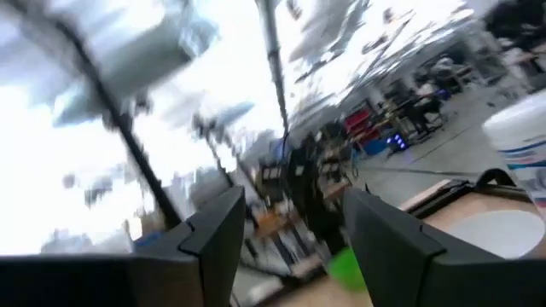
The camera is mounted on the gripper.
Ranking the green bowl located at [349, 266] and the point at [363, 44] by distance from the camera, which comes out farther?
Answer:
The point at [363, 44]
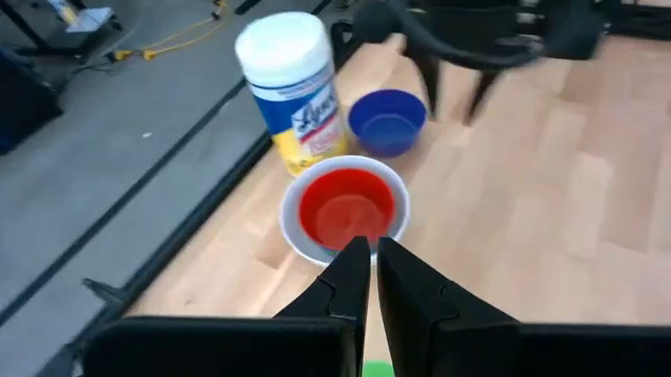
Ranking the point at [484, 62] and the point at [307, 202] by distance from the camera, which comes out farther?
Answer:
The point at [307, 202]
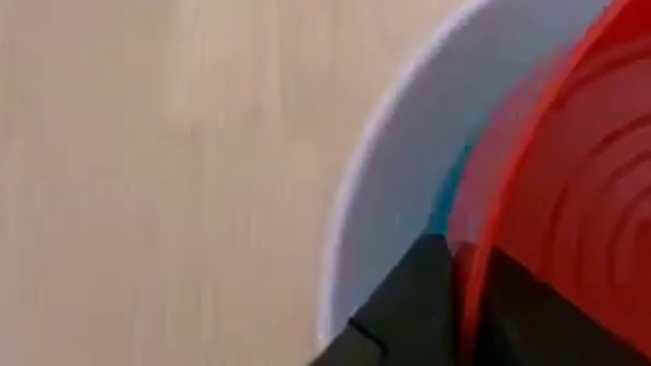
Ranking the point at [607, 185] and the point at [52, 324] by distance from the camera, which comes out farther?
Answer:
The point at [52, 324]
